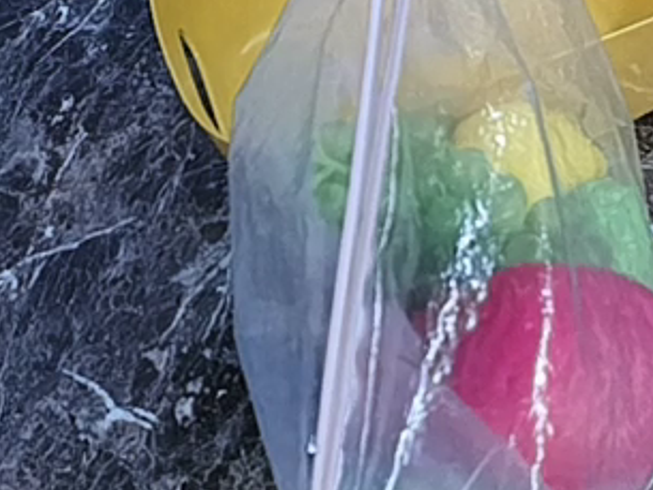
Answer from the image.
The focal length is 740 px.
Distance from camera: which is greater, pixel (x=56, y=300) or pixel (x=127, y=67)?
Answer: pixel (x=127, y=67)
Quick one: pixel (x=58, y=56) or pixel (x=103, y=249), which is farther out from the camera?
Answer: pixel (x=58, y=56)
Tell me the distance from the viewpoint to pixel (x=557, y=407). Answer in mm.
Answer: ~159 millimetres
